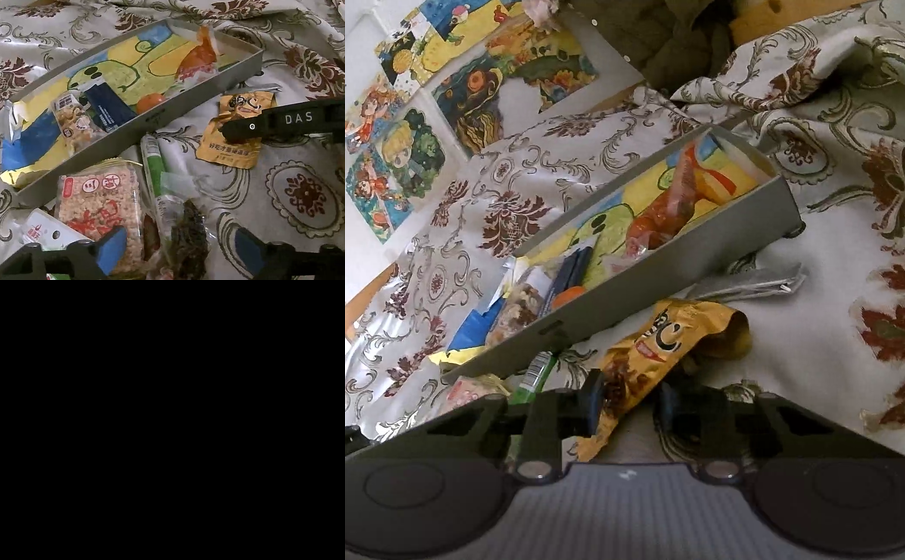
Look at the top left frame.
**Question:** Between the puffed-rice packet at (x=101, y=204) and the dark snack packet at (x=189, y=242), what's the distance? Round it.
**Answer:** That's roughly 0.08 m.

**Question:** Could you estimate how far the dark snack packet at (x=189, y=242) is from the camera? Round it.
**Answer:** 0.16 m.

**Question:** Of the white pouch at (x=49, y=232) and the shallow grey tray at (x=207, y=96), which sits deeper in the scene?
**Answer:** The shallow grey tray, it's more distant.

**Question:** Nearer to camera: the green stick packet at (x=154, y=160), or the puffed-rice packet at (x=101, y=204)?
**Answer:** The puffed-rice packet, it seems.

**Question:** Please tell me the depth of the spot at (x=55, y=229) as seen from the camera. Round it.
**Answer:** 0.16 m from the camera.

